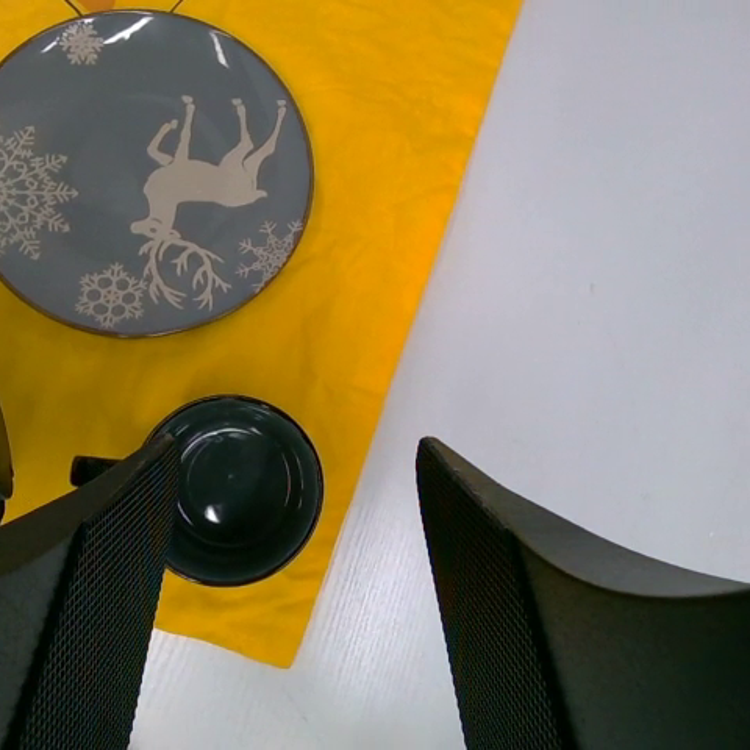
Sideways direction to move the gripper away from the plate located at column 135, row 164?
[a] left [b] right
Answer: b
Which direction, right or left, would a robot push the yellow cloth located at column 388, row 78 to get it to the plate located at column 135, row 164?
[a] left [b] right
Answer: a
